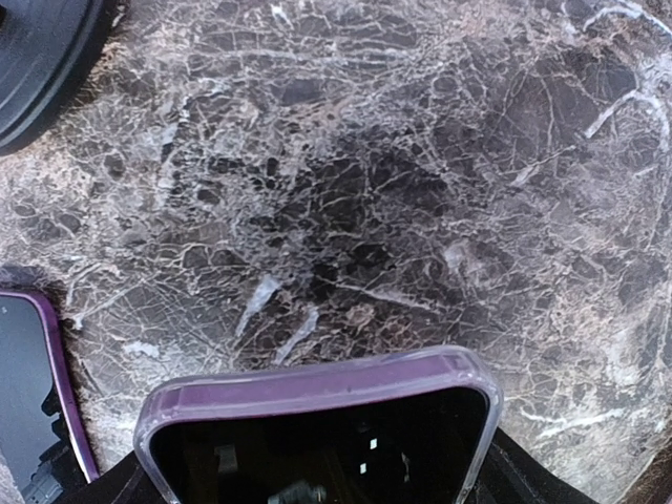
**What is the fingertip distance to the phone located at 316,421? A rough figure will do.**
0.04 m

